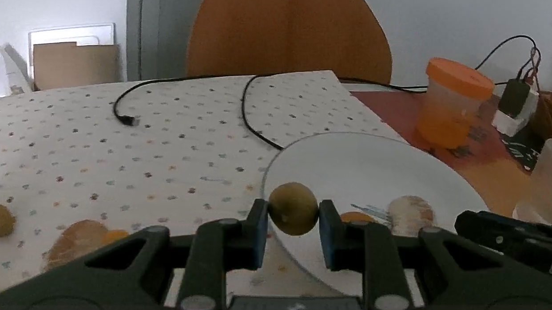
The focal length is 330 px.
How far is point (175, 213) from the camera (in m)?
0.257
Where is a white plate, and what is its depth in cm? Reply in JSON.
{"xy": [364, 170], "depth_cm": 33.2}
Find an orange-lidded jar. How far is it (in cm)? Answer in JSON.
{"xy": [458, 88], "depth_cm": 39.7}
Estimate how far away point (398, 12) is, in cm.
110.9
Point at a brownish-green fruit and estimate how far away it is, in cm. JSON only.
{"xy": [292, 202], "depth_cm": 14.2}
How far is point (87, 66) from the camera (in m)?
1.350
